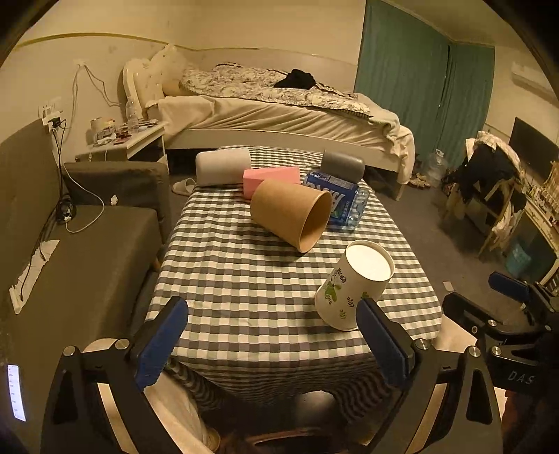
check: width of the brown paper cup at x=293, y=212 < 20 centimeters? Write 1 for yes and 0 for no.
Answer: 1
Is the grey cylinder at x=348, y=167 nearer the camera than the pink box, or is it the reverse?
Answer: pink box
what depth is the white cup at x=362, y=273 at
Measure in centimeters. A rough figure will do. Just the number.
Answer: 17
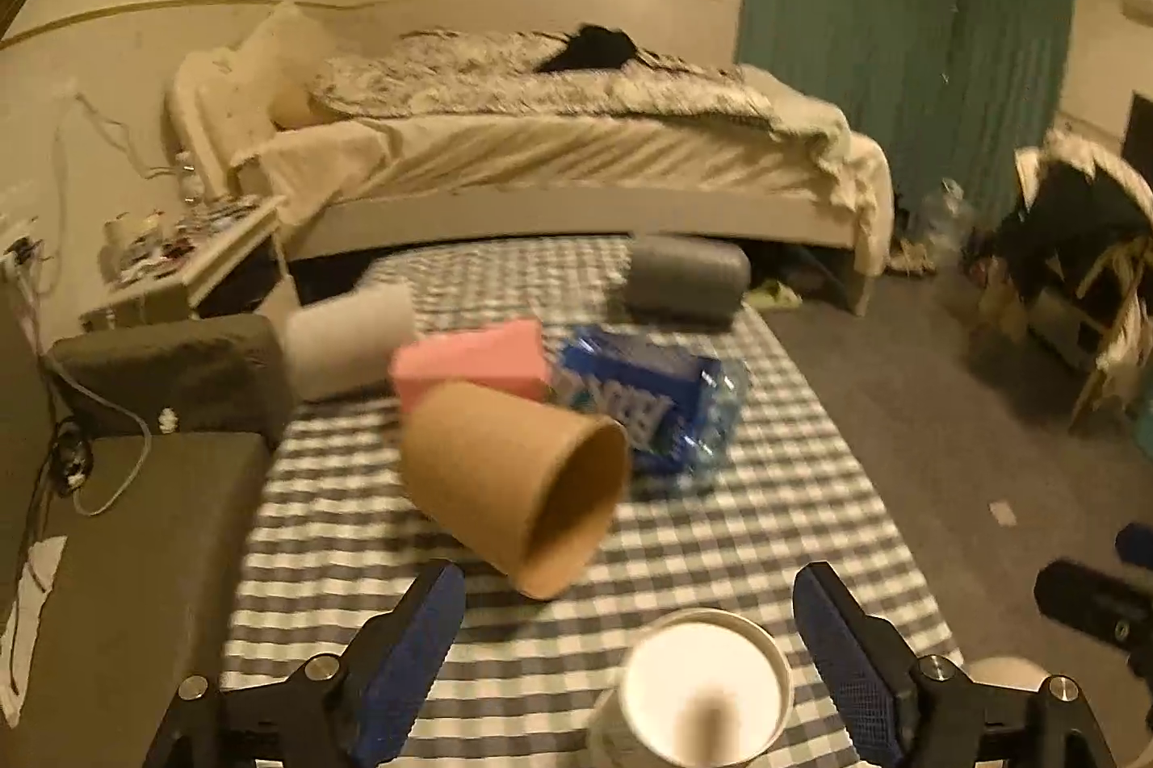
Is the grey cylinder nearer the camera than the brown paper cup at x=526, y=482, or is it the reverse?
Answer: brown paper cup
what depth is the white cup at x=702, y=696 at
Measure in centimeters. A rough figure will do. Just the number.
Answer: 13
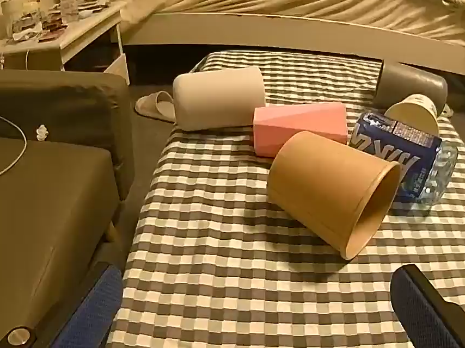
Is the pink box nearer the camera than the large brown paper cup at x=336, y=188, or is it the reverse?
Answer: large brown paper cup
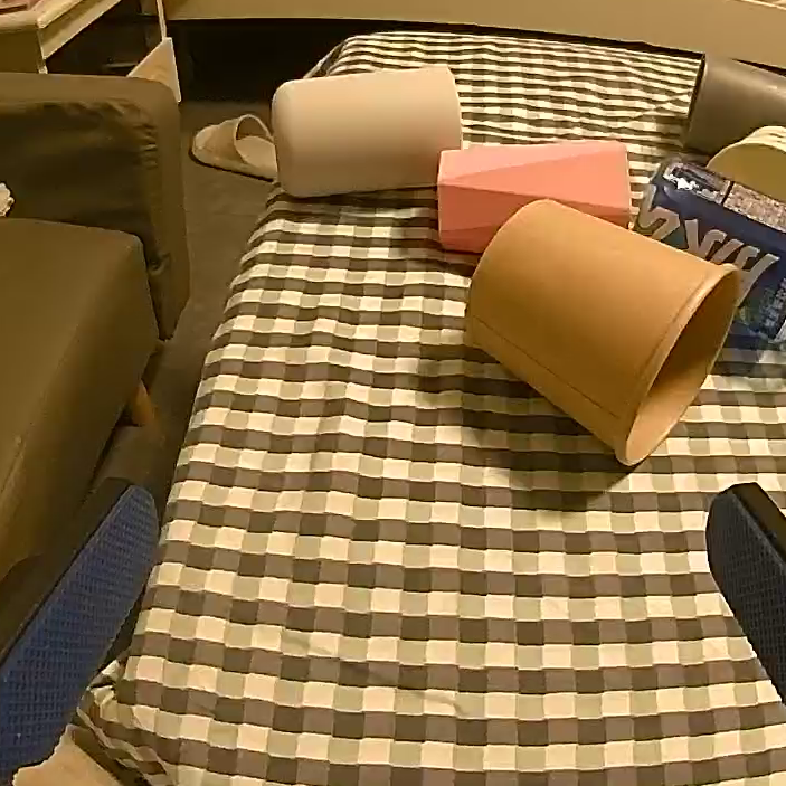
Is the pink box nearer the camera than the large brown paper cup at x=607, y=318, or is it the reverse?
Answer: large brown paper cup
